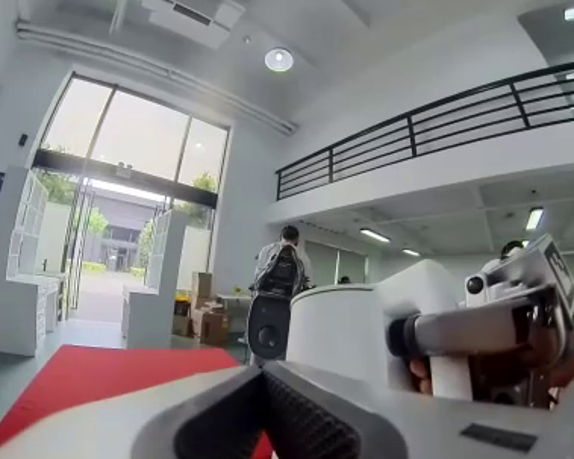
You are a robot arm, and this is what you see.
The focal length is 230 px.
What is the Euclidean distance between the surface at column 442, row 112 and the surface at column 306, row 206? Reply in plain English.
=> I'd say 2.32 metres.
What is the Euclidean distance between the surface at column 46, row 200 and the surface at column 124, row 81? Reply in plain English.
=> I'd say 2.36 metres.
What is the Euclidean distance between the surface at column 209, row 315 and the surface at column 346, row 126? Reply in plain English.
=> I'd say 3.57 metres.
Depth to the surface at column 209, row 315, please. Reply in plain English.
=> Depth: 2.79 metres.
Could you estimate how far the surface at column 124, row 81 is from the camera? Reply in plain English.
=> The surface at column 124, row 81 sits about 2.88 metres away.
Which is farther from the spot the photo was taken from, the surface at column 306, row 206 or the surface at column 442, row 112? Reply in plain English.
=> That's the surface at column 306, row 206.
Is the surface at column 335, row 277 out past 4 metres from the camera?
=> Yes.
